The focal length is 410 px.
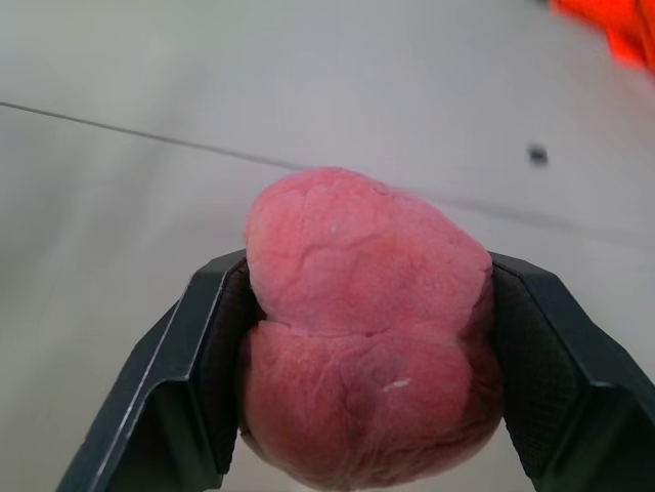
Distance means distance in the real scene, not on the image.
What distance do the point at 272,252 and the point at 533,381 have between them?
0.050 metres

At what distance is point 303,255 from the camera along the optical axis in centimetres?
7.0

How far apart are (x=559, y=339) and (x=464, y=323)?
1.7cm

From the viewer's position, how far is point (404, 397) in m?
0.065

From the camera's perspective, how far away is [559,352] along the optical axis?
0.061 m

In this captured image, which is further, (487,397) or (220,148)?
(220,148)

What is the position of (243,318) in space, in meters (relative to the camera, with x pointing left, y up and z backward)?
(0.015, -0.014, -0.078)

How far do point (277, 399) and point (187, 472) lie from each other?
0.056ft

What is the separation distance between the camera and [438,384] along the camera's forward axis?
2.61 inches

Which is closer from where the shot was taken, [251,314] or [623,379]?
[623,379]

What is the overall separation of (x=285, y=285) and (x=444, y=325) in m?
0.029

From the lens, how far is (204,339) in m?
0.062

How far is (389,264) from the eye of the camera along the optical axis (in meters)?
0.071

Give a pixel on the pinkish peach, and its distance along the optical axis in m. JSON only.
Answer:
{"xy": [363, 329], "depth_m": 0.068}

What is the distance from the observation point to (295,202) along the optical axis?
3.04 inches

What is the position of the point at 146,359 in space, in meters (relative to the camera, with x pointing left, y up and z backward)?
(0.026, -0.017, -0.060)

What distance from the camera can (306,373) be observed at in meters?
0.064

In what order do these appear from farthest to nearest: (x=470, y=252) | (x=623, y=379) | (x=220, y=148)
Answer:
(x=220, y=148) → (x=470, y=252) → (x=623, y=379)
